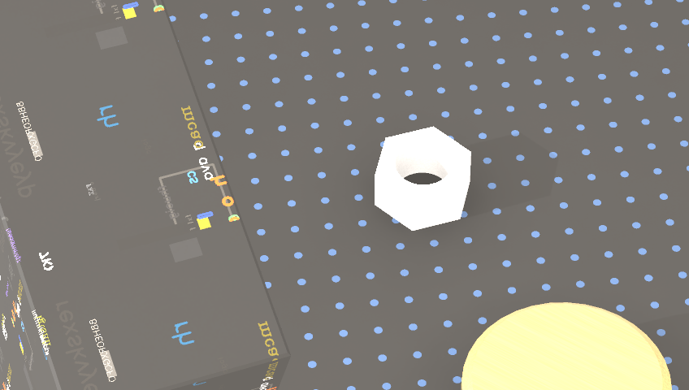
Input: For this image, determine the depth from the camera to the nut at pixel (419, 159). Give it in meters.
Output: 1.23 meters
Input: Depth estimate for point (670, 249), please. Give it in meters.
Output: 1.21 meters
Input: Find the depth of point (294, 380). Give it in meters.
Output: 1.17 meters
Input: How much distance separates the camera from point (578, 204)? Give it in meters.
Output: 1.23 meters
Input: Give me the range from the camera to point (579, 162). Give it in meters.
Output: 1.24 meters
